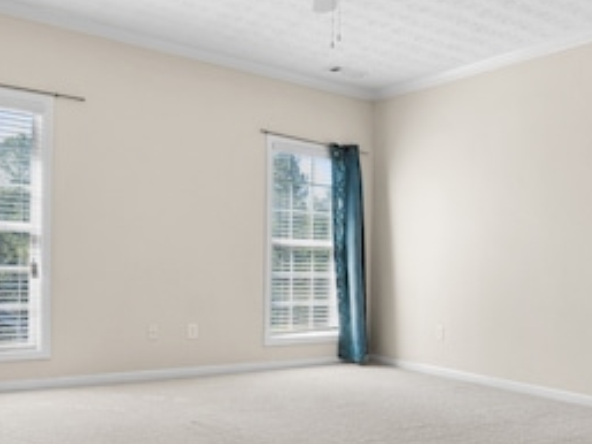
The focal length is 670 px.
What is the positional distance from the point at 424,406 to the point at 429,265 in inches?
72.0

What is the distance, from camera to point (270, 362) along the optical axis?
6.31 meters

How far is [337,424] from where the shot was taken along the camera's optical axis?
4.09 meters

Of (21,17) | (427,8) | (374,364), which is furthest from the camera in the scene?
(374,364)

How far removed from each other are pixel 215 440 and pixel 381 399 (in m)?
1.50

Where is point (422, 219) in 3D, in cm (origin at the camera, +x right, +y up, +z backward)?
(124, 2, -625)

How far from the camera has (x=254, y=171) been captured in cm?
627

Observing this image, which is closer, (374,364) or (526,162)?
(526,162)

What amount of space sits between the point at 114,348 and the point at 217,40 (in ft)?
8.57

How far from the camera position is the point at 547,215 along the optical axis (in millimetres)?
4967

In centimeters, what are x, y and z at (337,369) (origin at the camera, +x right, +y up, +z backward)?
(42, -139, -623)

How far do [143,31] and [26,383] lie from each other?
2.82 metres

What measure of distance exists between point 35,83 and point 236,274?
7.08 feet

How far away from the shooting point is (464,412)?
14.3ft

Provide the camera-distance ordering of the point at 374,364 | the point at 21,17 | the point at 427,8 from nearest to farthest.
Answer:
the point at 427,8
the point at 21,17
the point at 374,364

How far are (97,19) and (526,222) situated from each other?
366 centimetres

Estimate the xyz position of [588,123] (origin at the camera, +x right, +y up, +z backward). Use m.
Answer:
(2.19, 0.74, -4.68)

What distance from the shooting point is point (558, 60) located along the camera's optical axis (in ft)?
16.2

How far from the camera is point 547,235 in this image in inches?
195

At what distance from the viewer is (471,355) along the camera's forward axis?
18.4 feet

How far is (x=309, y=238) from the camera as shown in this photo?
262 inches

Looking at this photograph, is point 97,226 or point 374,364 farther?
point 374,364
